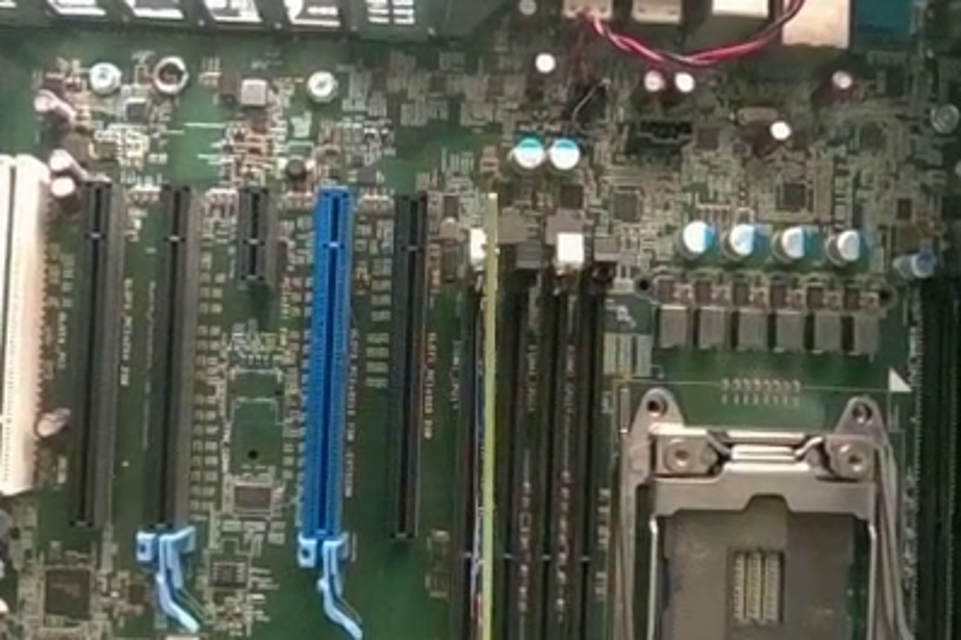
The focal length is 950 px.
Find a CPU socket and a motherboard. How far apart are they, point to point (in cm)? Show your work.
CPU socket: at (754, 568), depth ≈ 25.4 cm
Motherboard: at (346, 363), depth ≈ 25.4 cm
Offset in the image plane ≈ 12.2 cm
Depth offset = 25.4 − 25.4 = 0.0 cm
Total distance = √(offset in the image plane² + depth offset²) = √(12.2² + 0.0²) = 12.2 cm
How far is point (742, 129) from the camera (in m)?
0.261
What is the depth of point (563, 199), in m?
0.259
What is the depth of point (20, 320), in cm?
24.4
